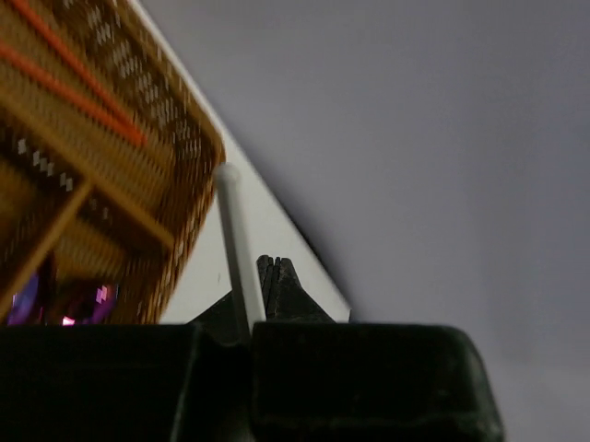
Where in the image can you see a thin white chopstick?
(235, 230)

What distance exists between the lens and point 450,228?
1.792 feet

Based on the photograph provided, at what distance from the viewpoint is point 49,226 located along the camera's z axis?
0.221 m

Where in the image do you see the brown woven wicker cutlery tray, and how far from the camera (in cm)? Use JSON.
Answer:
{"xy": [175, 156], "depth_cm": 37.1}

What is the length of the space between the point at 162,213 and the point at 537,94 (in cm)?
37.7

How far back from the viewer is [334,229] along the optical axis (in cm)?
62.9

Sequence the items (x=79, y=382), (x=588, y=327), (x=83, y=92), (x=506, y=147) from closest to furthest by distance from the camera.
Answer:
(x=79, y=382)
(x=83, y=92)
(x=506, y=147)
(x=588, y=327)

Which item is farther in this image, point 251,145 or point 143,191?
point 251,145

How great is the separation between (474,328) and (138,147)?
2.529ft

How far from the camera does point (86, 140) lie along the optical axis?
0.294 meters

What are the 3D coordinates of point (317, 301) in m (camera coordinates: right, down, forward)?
(0.057, 0.148, 0.695)

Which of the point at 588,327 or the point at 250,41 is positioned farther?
the point at 588,327

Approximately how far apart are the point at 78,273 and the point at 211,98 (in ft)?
0.878

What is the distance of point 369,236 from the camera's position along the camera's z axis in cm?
61.9

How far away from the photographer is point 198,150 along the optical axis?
363 mm

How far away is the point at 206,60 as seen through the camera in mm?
410

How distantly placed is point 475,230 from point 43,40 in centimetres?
55.2

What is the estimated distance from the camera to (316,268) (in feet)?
2.286

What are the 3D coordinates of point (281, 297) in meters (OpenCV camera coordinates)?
(-0.002, 0.020, 0.097)
